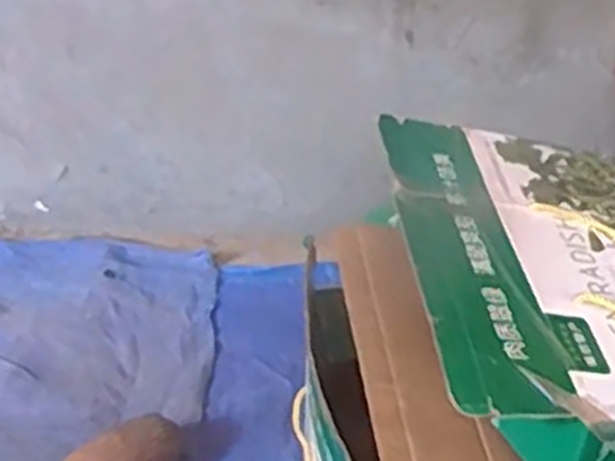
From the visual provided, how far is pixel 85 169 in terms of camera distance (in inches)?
56.17

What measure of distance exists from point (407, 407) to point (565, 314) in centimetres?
14.6

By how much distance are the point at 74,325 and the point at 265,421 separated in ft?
1.018

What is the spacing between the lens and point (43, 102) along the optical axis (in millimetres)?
1368

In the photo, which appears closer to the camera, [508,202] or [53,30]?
[508,202]

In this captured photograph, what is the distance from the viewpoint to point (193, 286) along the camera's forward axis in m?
1.381

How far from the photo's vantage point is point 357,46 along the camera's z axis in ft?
4.359

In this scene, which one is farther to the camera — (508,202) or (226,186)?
(226,186)

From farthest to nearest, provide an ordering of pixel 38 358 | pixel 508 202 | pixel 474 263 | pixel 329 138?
pixel 329 138 > pixel 38 358 > pixel 508 202 > pixel 474 263

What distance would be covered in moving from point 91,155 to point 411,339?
31.16 inches

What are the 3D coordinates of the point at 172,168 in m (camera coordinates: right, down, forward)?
(-0.206, -0.096, 1.429)

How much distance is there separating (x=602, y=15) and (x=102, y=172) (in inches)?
30.79

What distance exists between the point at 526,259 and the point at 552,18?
0.707 meters

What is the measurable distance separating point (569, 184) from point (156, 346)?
2.230ft

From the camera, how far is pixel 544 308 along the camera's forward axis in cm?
66.4

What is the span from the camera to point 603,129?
1376 mm

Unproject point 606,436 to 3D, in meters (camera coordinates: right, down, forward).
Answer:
(0.193, 0.134, 0.584)

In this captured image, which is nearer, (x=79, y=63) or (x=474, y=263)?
(x=474, y=263)

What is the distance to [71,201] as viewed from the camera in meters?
1.449

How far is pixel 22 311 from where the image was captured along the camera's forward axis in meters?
1.321

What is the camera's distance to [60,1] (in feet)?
4.229

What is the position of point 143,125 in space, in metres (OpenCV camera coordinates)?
(-0.244, -0.159, 1.394)

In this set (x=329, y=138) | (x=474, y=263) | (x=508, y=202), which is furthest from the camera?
(x=329, y=138)
